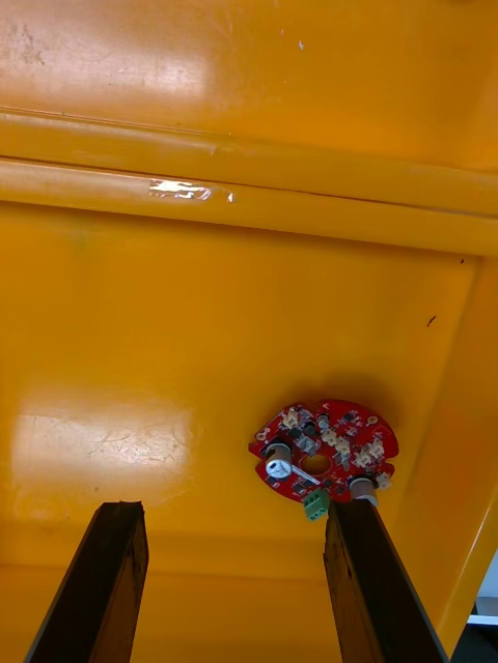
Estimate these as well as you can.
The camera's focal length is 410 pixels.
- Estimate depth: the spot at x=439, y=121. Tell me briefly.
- The spot at x=439, y=121 is at a depth of 20.5 centimetres.
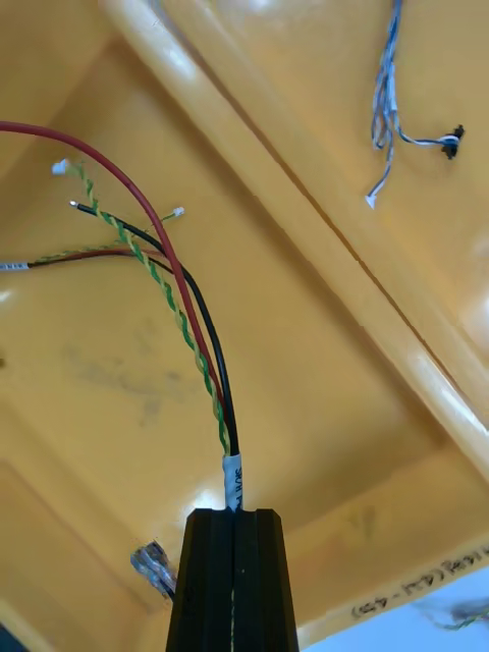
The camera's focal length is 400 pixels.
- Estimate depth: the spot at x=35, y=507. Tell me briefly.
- The spot at x=35, y=507 is at a depth of 30.2 centimetres.
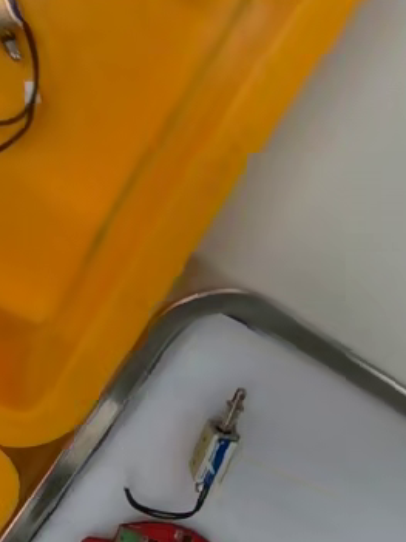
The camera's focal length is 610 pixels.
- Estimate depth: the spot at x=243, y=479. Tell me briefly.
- The spot at x=243, y=479 is at a depth of 31.9 centimetres.
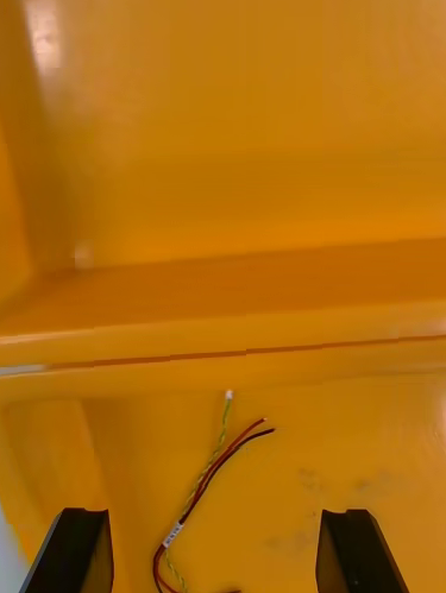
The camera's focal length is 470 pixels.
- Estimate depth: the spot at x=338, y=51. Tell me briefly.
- The spot at x=338, y=51 is at a depth of 19.9 centimetres.
